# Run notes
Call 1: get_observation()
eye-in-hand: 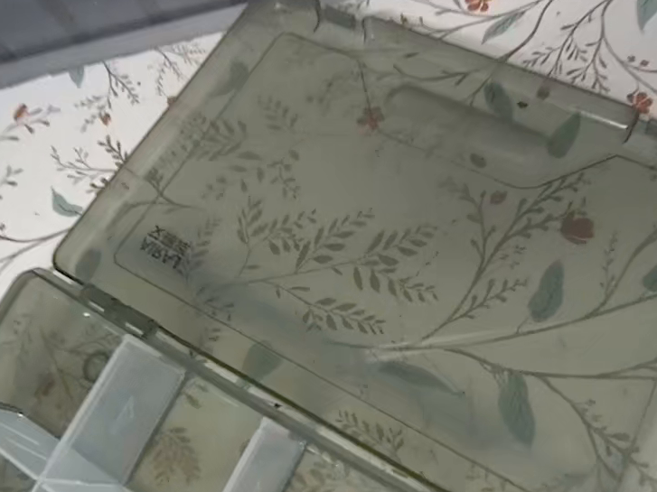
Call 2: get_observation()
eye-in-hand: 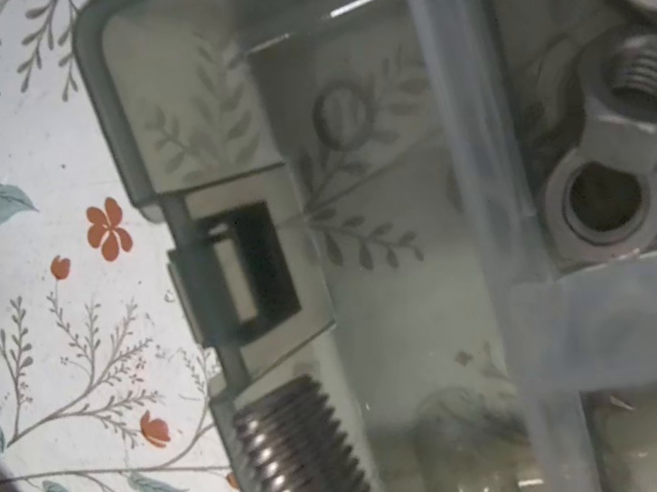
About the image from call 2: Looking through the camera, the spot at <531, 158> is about 13.4 cm away.
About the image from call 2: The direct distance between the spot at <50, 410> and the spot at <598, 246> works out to 18.3 cm.
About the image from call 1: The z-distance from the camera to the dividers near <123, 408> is 28.4 cm.
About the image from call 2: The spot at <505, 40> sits 13.2 cm from the camera.
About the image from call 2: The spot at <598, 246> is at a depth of 13.0 cm.
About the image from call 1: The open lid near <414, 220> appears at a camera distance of 31.8 cm.
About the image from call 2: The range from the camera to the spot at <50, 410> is 21.6 cm.
